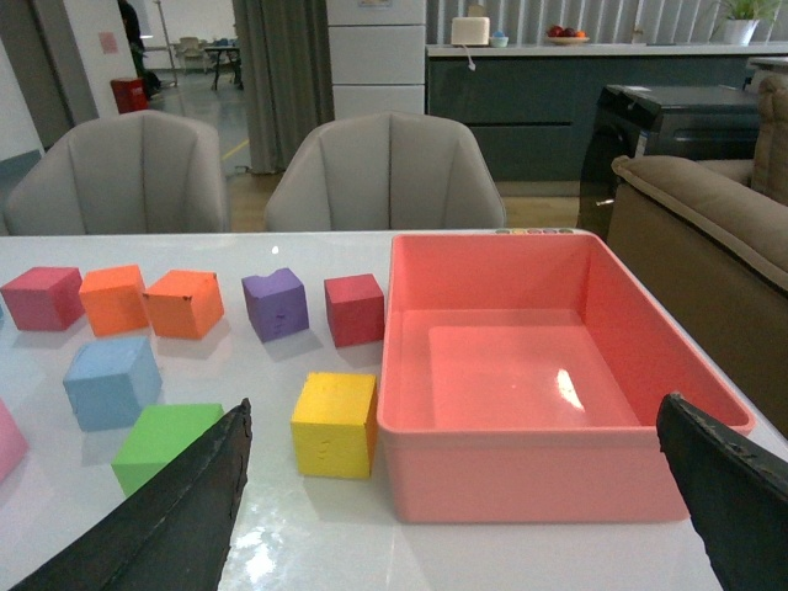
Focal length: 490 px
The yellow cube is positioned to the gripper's left.
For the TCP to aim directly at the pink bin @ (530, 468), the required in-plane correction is 82 mm right and 192 mm down.
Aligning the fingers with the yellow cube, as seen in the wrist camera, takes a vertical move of 199 mm down.
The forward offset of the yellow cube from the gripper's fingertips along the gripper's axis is 203 mm.
